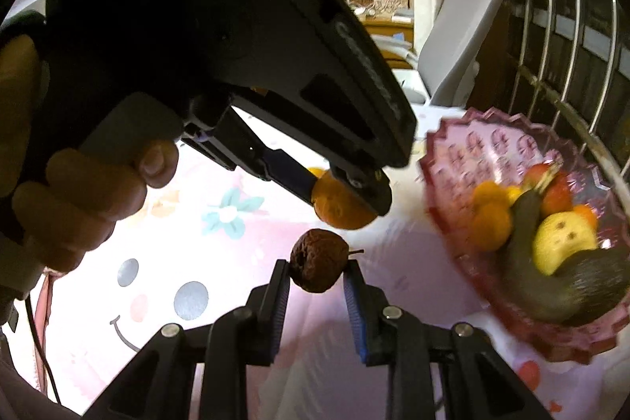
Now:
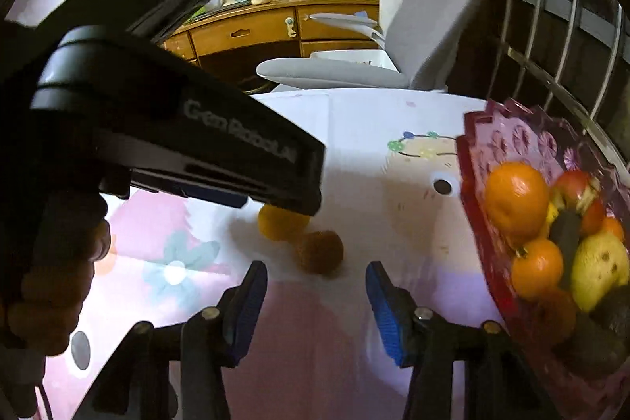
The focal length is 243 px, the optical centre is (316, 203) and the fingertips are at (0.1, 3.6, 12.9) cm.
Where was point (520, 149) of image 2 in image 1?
[499, 149]
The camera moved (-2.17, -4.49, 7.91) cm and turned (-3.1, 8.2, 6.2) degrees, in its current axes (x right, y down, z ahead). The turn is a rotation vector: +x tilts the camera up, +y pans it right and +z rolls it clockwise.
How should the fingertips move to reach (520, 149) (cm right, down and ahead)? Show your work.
Same point in image 1: (499, 149)
Lens distortion: too large to triangulate
Depth by eye ≈ 16.4 cm
Right of the camera ≈ 19.2 cm
Down from the camera ≈ -5.1 cm
From the fingertips = (right, down, depth) - fingertips = (19.2, -5.1, 16.4) - (0.1, 3.6, 12.9) = (19.1, -8.7, 3.5) cm
Between the fingers? no
